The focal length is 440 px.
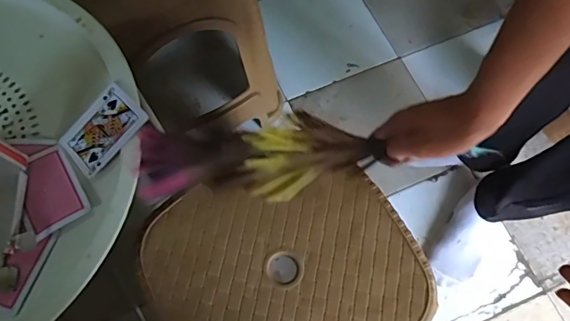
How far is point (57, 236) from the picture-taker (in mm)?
422

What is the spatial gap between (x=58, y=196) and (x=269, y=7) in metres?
0.789

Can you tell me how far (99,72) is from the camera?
475 mm

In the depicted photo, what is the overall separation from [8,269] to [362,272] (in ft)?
1.108

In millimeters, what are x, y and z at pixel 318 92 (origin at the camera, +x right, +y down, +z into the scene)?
(78, -158, 1031)

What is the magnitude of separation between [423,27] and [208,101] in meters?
0.558

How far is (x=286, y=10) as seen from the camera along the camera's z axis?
3.568ft

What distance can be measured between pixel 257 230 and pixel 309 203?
0.063 m

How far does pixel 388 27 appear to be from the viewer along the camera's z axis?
3.584ft

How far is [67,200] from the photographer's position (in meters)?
0.431

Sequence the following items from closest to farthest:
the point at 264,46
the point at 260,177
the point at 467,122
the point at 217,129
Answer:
1. the point at 467,122
2. the point at 260,177
3. the point at 264,46
4. the point at 217,129

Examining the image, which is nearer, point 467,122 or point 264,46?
point 467,122

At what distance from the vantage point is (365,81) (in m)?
1.041

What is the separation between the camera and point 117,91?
45.8 cm

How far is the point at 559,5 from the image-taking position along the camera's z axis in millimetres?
341

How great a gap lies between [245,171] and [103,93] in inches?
6.65

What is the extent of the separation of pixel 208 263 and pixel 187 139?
130 millimetres

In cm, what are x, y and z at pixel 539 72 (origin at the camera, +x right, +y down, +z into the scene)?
(21.9, -7.6, 38.3)

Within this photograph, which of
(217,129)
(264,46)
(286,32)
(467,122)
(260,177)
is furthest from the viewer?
(286,32)

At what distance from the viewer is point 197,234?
1.544 feet

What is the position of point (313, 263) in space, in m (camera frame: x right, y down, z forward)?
(0.030, 0.107, 0.460)

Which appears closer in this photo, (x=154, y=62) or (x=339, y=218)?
(x=339, y=218)

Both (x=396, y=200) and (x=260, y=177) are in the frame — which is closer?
(x=260, y=177)
